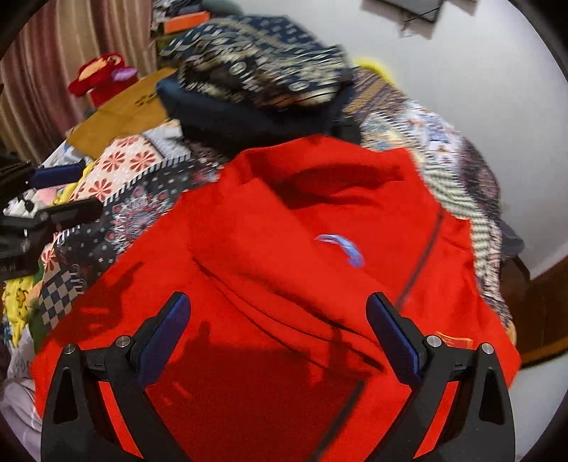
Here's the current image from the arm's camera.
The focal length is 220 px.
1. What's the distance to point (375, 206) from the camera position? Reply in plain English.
Approximately 26.1 centimetres.
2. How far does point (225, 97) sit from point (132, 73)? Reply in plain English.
About 90.5 centimetres, straight-line.
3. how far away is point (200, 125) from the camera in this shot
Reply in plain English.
Close to 26.0 centimetres.
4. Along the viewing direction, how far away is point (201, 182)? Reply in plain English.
Somewhere near 26.7 centimetres.
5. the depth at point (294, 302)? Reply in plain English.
Roughly 18.3 centimetres.
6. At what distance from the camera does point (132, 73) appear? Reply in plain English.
60.8 centimetres or so.
